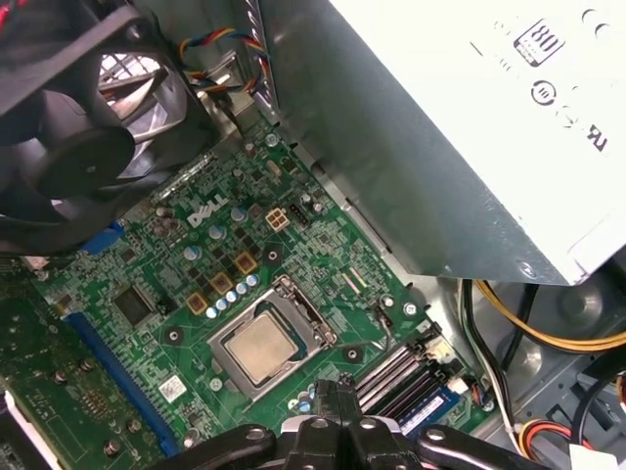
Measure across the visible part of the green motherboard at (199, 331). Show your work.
True size ≈ 18.0 cm
Edge pixels: (50, 441), (351, 221)
Size in pixels = √((351 − 50)² + (441 − 221)²) = 373 px
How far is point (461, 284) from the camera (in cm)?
22.4
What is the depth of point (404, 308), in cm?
23.2
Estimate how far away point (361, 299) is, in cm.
23.3
